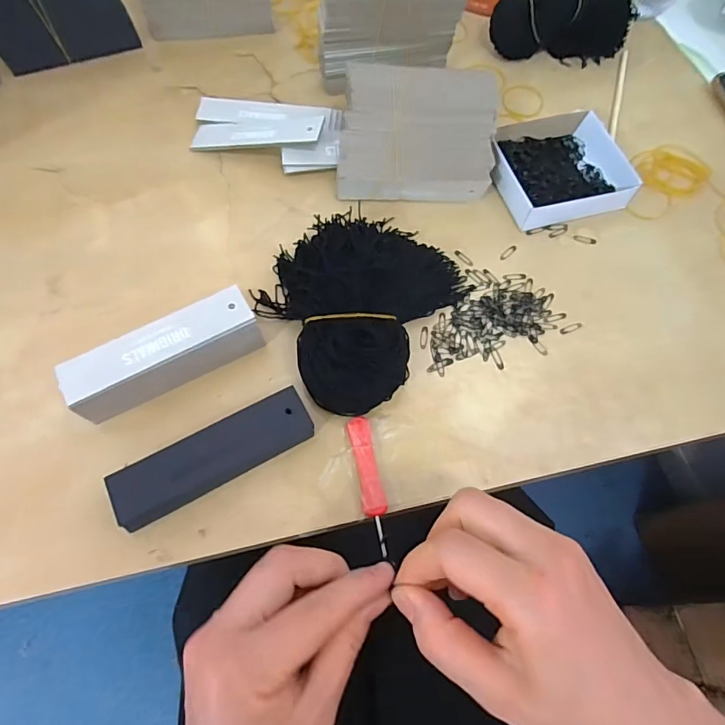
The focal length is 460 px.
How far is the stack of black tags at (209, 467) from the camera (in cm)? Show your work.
Edges: (112, 508), (307, 410)
Physical size parallel to the image plane ~ 14.1 cm
Size in pixels = sqrt((307 - 112)**2 + (508 - 410)**2) = 218 px
Depth = focal length * physical size / size in pixels = 460 * 14.1 / 218 = 29.8 cm
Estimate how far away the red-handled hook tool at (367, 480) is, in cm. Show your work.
Edges: (357, 417), (386, 560)
Physical size parallel to the image plane ~ 9.5 cm
Size in pixels = sqrt((386 - 357)**2 + (560 - 417)**2) = 146 px
Depth = focal length * physical size / size in pixels = 460 * 9.5 / 146 = 29.9 cm
